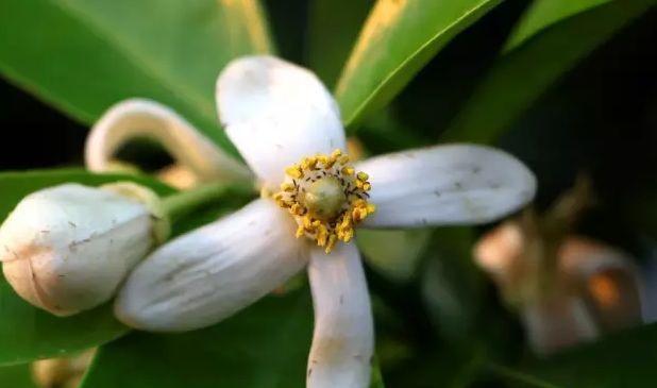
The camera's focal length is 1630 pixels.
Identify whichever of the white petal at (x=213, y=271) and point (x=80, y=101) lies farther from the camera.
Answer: Point (x=80, y=101)
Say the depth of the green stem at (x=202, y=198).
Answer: 15.0 cm
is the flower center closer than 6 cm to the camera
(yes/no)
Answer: No
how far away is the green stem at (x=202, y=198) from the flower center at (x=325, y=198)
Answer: 1.4 cm
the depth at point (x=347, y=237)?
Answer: 14.1 cm
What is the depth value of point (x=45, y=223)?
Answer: 13.3 cm
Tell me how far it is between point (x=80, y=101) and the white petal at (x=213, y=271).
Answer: 3.7 cm
